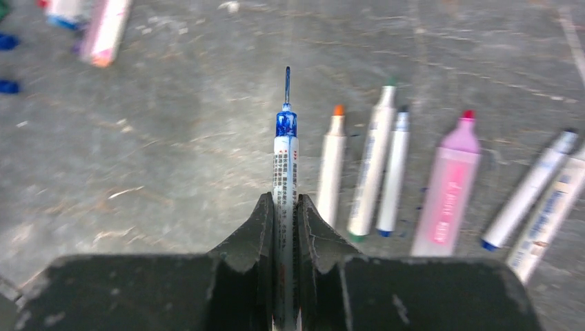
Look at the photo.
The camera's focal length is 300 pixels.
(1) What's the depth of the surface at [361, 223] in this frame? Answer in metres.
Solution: 0.206 metres
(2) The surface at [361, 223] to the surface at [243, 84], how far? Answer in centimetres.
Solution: 12.9 centimetres
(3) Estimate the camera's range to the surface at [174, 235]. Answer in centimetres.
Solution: 24.6 centimetres
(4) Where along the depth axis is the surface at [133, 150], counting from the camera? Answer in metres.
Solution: 0.243 metres
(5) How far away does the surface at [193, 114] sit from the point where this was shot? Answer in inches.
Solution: 9.0 inches
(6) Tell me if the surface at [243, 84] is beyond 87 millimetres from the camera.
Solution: yes
